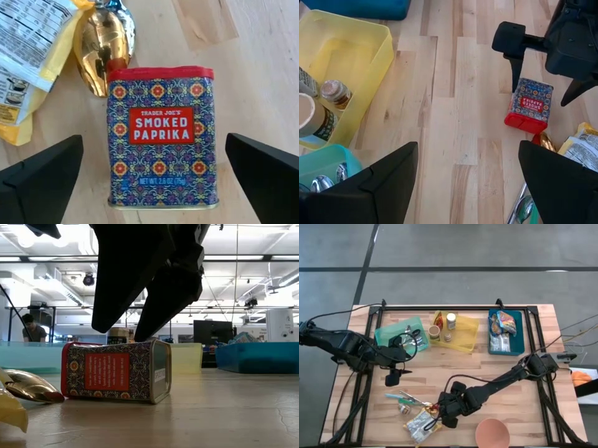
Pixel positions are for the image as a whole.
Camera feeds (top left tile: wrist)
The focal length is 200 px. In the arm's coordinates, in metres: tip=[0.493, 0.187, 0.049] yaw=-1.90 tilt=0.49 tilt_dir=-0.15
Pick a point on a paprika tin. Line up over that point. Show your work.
Paprika tin: pixel (159, 137)
Spot straight below the gripper: (160, 144)
Error right in the picture ≈ 0.000 m
Error up in the picture ≈ 0.004 m
Picture right, in the arm's axes = (cos(yaw), sin(yaw)) = (cos(-1.90), sin(-1.90)) = (-0.323, -0.946)
Picture up, in the arm's axes = (-sin(yaw), cos(yaw)) = (0.946, -0.323)
Move = error right × picture right + error up × picture up = 0.000 × (-0.323, -0.946) + 0.004 × (0.946, -0.323) = (0.004, -0.001) m
Target = tip + move = (0.493, 0.187) + (0.004, -0.001) = (0.497, 0.186) m
Length of the move = √(0.004² + (-0.001)²) = 0.004 m
Lined up to begin with (within 0.02 m)? 0.004 < 0.02, so yes
